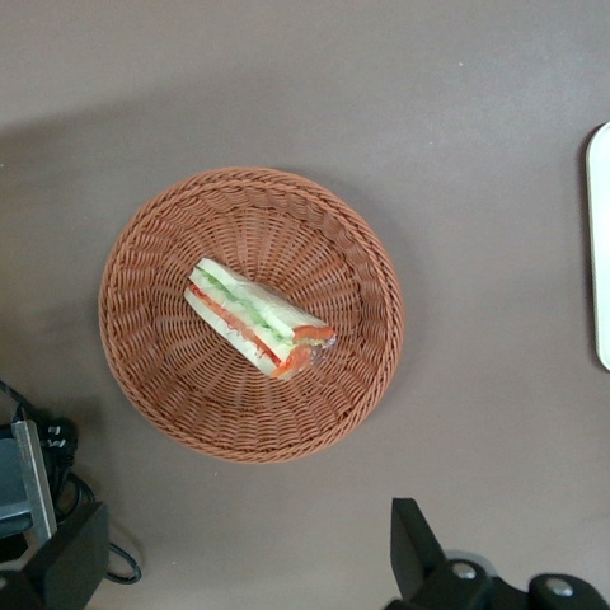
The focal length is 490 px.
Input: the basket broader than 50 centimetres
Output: Nope
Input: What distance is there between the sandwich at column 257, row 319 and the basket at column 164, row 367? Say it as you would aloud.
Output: Sixteen centimetres
